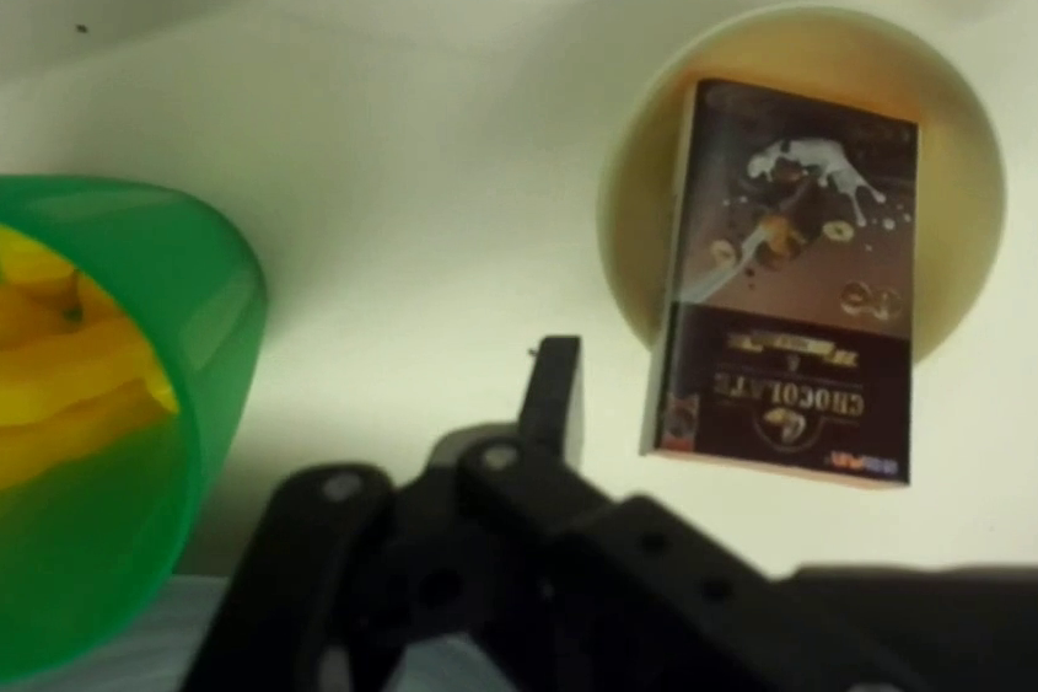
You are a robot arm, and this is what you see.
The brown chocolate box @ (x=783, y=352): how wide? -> Roughly 43 mm.
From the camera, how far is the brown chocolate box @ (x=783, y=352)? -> Roughly 155 mm.
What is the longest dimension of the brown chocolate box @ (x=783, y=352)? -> Roughly 66 mm.
